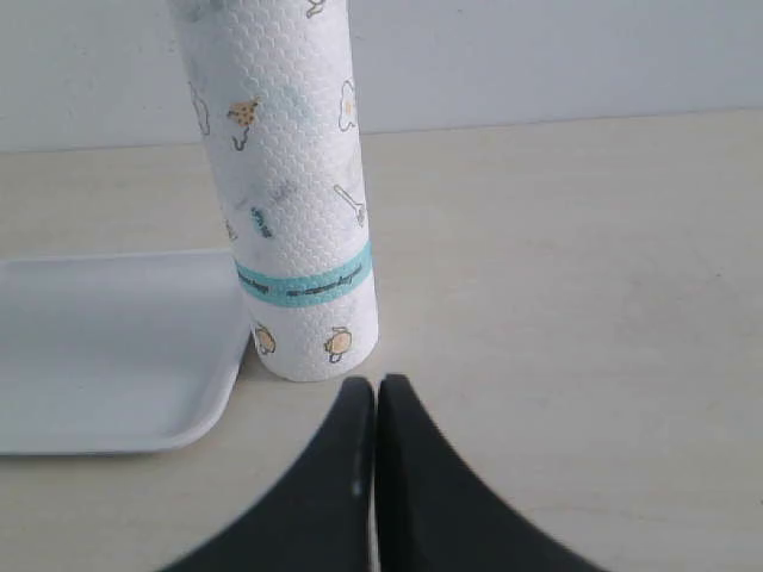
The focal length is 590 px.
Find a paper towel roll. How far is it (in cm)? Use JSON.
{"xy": [268, 62], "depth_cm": 25.7}
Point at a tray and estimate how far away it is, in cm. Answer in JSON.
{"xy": [123, 346], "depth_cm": 40.7}
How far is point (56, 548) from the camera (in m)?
0.29
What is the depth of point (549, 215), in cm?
49.7
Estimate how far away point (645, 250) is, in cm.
44.0
